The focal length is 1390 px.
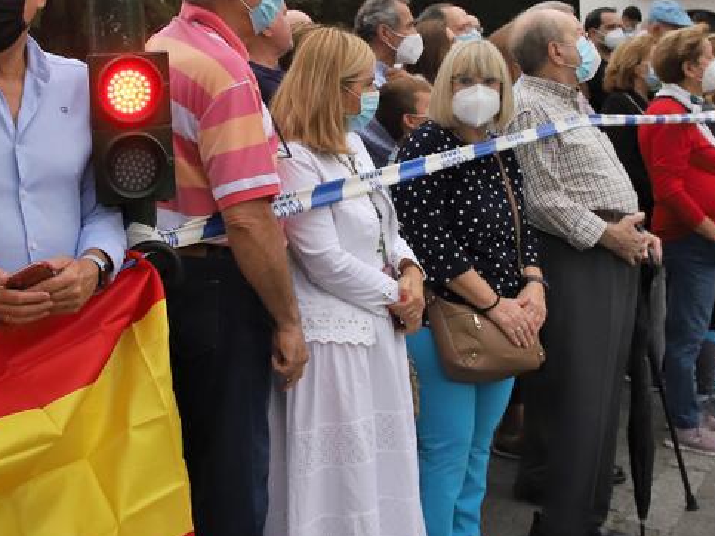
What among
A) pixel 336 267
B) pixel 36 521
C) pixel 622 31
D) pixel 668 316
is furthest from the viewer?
pixel 622 31

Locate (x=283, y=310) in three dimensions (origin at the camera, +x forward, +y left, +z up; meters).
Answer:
(4.10, 0.22, -0.12)

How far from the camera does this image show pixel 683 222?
23.2ft

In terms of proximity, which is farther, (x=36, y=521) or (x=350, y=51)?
(x=350, y=51)

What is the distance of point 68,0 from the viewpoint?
2658cm

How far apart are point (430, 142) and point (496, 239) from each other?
414mm

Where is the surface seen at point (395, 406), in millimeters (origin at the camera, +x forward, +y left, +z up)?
(4544, -120, -445)

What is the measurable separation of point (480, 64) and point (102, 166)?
189 cm

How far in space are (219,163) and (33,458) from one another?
3.69 ft

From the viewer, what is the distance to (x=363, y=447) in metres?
4.39

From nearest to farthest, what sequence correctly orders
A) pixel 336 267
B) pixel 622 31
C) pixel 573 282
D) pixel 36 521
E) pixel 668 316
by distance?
pixel 36 521, pixel 336 267, pixel 573 282, pixel 668 316, pixel 622 31

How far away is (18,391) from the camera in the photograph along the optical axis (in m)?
3.15

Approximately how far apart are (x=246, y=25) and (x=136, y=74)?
3.03 ft

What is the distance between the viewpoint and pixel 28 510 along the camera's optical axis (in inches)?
124

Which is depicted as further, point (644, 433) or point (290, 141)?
point (644, 433)

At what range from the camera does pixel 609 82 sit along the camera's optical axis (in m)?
7.12

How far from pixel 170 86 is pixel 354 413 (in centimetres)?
119

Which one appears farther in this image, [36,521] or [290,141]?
[290,141]

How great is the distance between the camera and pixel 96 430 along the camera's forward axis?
3341 mm

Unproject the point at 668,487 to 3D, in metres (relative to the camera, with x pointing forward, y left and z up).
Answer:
(6.69, -1.43, -1.01)

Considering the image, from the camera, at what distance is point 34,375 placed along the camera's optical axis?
3203 millimetres

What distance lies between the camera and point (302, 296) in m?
4.40

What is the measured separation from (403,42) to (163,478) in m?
3.38
